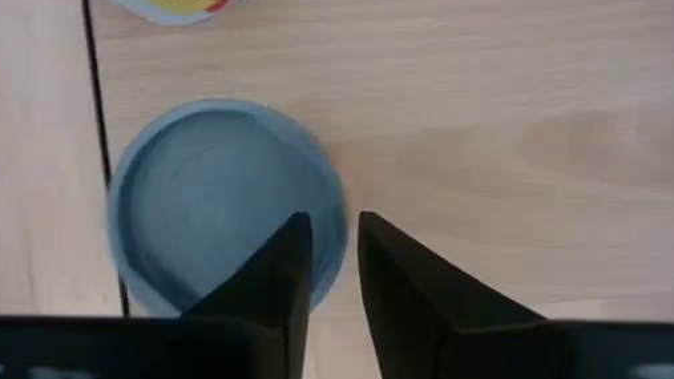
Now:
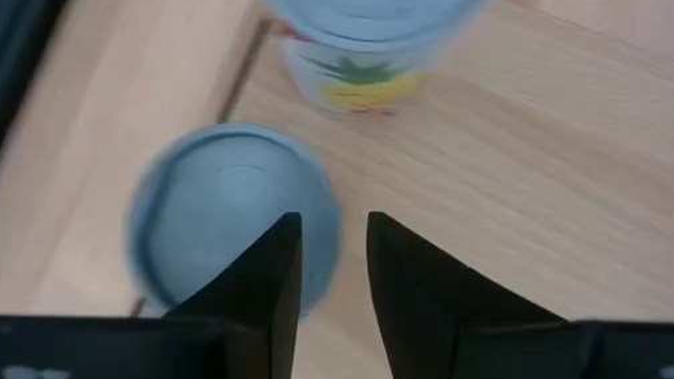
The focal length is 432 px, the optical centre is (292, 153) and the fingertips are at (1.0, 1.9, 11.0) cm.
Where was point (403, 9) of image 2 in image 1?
out of view
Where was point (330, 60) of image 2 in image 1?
out of view
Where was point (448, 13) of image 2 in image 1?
out of view
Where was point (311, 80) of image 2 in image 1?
out of view
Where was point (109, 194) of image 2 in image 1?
[57, 224]
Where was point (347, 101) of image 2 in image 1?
out of view
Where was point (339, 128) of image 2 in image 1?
[219, 34]
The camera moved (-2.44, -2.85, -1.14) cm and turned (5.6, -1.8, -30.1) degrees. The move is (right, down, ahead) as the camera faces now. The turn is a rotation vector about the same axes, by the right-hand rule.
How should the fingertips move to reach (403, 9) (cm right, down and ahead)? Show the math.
Same point in image 1: out of view, so can't triangulate
Depth ≈ 10.7 cm
Right of the camera = (x - centre x) · depth / focal length = (403 - 292) · 10.7 / 432 = 2.7 cm
Down from the camera = (y - centre y) · depth / focal length = (9 - 153) · 10.7 / 432 = -3.6 cm
From the fingertips = (right, down, depth) - fingertips = (2.7, -3.6, 10.7) - (1.0, 1.9, 11.0) = (1.7, -5.5, -0.3) cm
Would the fingertips close on that exact spot? no
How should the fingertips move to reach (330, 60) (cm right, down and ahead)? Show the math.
Same point in image 1: out of view, so can't triangulate
Depth ≈ 11.6 cm
Right of the camera = (x - centre x) · depth / focal length = (330 - 292) · 11.6 / 432 = 1.0 cm
Down from the camera = (y - centre y) · depth / focal length = (60 - 153) · 11.6 / 432 = -2.5 cm
From the fingertips = (right, down, depth) - fingertips = (1.0, -2.5, 11.6) - (1.0, 1.9, 11.0) = (0.0, -4.4, 0.6) cm
Would the fingertips close on that exact spot? no
